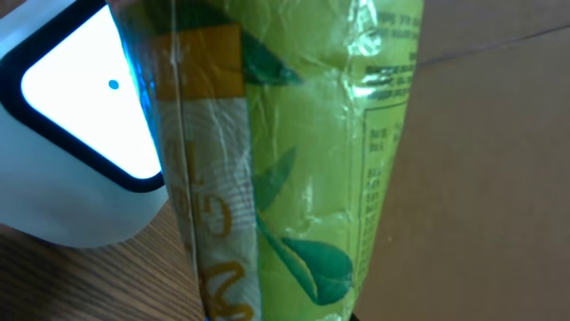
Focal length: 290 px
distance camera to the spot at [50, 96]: 10.2 centimeters
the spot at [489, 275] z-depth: 31.7 centimeters
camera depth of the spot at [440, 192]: 25.9 centimeters
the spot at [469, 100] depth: 19.6 centimeters
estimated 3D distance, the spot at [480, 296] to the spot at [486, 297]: 0.6 centimeters
